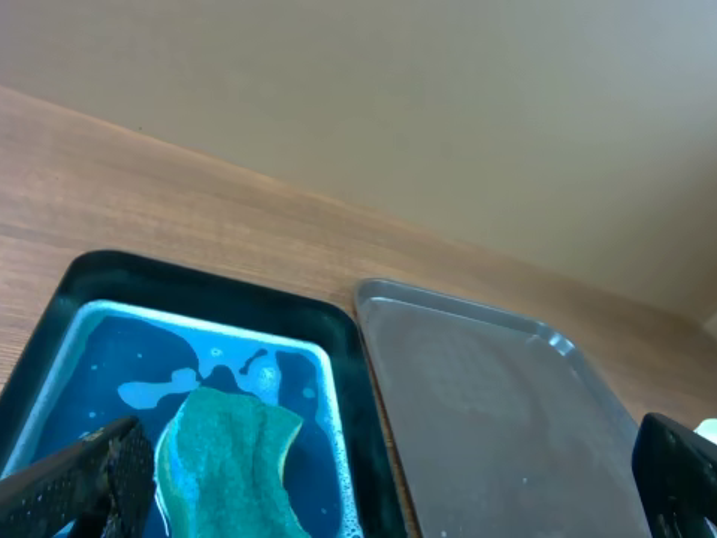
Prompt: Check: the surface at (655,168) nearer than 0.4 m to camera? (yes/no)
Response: no

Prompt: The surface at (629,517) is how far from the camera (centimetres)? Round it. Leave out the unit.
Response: 37

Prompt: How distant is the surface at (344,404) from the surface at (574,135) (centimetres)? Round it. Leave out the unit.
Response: 52

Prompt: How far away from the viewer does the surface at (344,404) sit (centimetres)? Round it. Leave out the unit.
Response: 33

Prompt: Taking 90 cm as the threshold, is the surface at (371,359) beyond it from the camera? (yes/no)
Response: no

